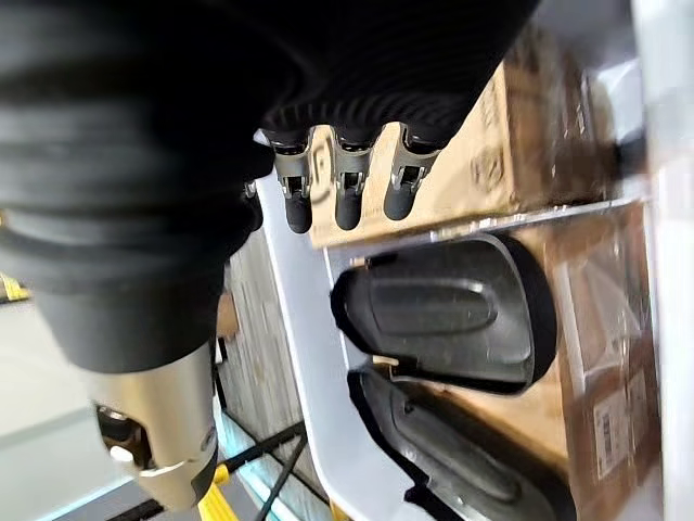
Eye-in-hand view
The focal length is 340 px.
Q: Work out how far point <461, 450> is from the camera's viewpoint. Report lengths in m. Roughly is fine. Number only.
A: 0.32
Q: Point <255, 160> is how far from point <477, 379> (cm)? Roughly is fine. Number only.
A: 31
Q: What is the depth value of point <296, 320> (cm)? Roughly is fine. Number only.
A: 44
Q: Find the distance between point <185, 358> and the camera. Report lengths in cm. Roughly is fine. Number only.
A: 7
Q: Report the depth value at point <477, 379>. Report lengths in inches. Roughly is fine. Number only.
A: 12
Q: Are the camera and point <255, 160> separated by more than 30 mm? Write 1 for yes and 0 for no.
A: 1
